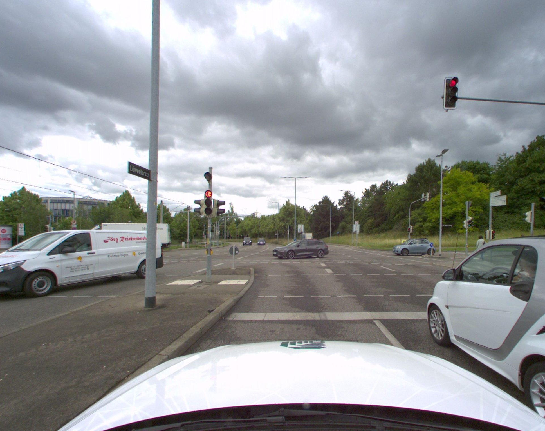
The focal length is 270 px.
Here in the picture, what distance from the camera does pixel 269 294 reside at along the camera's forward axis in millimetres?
7296

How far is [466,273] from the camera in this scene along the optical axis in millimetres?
3205

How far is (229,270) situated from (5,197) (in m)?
69.9

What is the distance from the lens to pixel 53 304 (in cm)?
690

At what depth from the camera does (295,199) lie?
1739 inches

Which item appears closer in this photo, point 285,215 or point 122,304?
point 122,304

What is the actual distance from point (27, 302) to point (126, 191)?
67.6 m

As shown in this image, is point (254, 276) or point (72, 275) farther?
point (254, 276)

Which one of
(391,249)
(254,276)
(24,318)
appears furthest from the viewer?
(391,249)

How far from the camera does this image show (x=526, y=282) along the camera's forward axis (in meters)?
2.10

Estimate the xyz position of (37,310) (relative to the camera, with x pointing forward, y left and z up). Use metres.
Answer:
(6.40, 5.11, -2.08)

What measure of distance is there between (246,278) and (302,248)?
35.3ft

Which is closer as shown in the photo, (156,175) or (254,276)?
(156,175)

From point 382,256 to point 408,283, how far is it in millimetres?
13909

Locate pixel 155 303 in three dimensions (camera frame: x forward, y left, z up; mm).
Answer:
(5744, 2367, -1790)

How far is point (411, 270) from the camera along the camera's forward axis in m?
12.0

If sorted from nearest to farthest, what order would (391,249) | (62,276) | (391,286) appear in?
(391,286)
(62,276)
(391,249)

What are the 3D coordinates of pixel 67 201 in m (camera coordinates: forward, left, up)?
(76.91, 52.31, 3.20)

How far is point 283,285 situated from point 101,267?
19.8 ft

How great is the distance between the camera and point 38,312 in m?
6.18

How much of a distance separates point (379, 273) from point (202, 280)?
22.9 feet

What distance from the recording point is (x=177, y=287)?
8.62 meters

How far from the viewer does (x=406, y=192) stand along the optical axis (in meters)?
55.3
